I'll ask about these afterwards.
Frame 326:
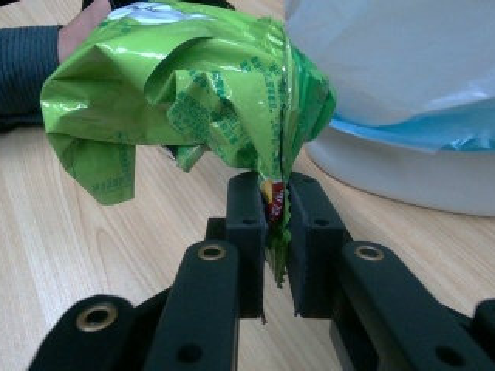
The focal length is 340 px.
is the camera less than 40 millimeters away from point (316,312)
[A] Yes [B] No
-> [B] No
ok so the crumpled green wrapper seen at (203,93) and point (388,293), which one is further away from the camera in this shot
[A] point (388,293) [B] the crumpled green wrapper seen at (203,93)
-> [B] the crumpled green wrapper seen at (203,93)
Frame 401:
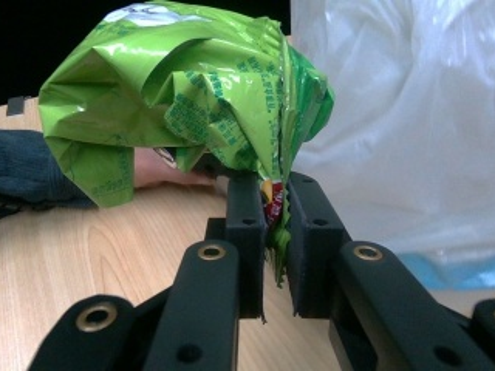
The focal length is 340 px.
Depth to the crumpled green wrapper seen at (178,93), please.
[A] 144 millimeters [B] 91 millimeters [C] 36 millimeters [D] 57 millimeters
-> [B] 91 millimeters
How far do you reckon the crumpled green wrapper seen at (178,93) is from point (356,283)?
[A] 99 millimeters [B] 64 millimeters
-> [B] 64 millimeters
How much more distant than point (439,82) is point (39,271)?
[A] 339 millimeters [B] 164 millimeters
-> [B] 164 millimeters
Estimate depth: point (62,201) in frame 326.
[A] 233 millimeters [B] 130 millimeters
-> [A] 233 millimeters
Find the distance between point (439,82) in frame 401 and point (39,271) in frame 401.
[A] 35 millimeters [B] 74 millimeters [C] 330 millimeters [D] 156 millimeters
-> [C] 330 millimeters
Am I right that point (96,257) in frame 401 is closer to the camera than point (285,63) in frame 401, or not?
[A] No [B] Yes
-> [A] No
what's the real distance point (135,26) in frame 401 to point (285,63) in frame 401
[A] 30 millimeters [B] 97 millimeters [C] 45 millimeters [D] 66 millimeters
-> [C] 45 millimeters
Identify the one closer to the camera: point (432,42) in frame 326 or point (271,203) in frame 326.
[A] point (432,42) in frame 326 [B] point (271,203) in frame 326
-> [B] point (271,203) in frame 326
